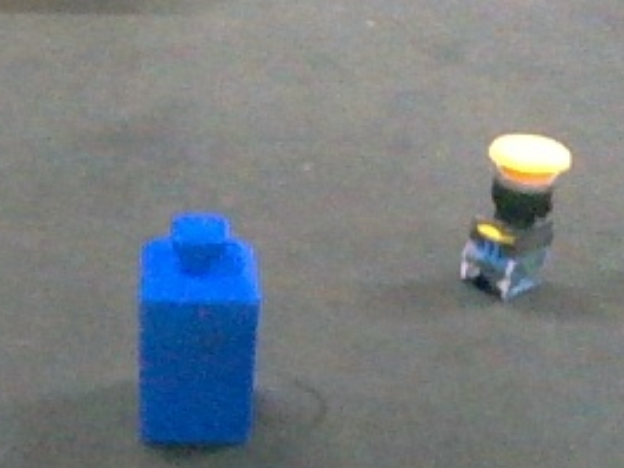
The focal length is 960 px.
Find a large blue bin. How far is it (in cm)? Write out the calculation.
Pixel: (197, 294)
Opposite edges: (200, 213), (200, 443)
Span in pixels = 443 - 213 = 230 px
Real span: about 9.5 cm
Depth = focal length * real span / span in pixels = 960 * 9.5 / 230 = 39.7 cm
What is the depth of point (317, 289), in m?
0.512
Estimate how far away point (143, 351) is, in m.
0.375
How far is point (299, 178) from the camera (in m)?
0.652
